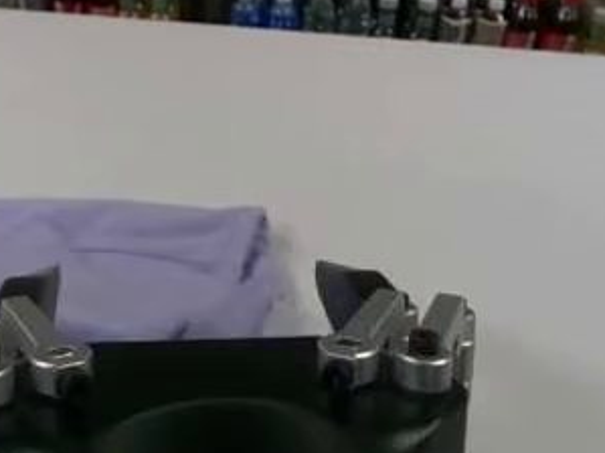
Say whether pixel <124, 176> sits closer to the lens than pixel <229, 59> does. (Y/N) -> Y
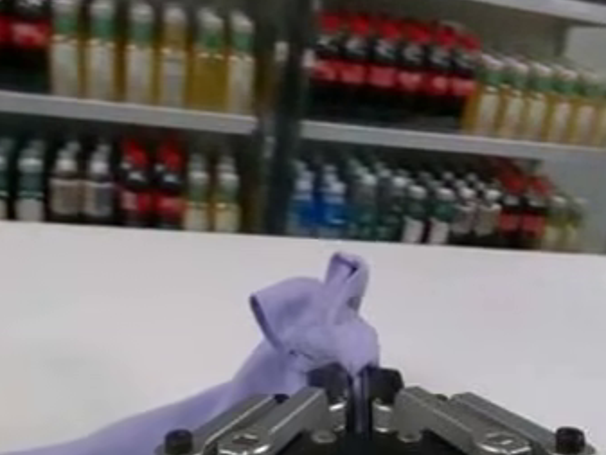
Say whether pixel <259, 18> sits closer to the lens than pixel <182, 277> does. (Y/N) -> N
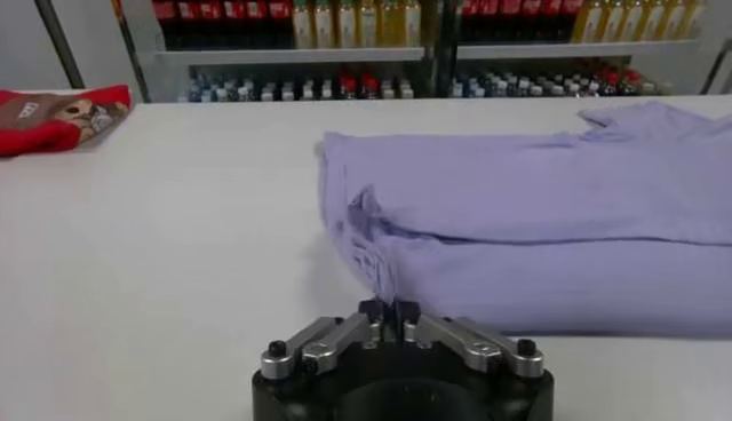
Say whether pixel <682, 77> sits closer to the lens than pixel <669, 378> does. (Y/N) -> N
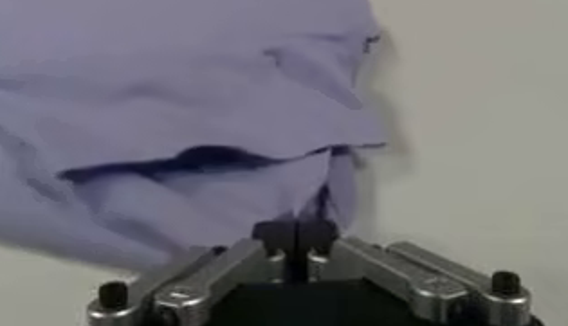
Say whether pixel <251, 161> sits closer to the lens than pixel <222, 80> does. (Y/N) -> Y
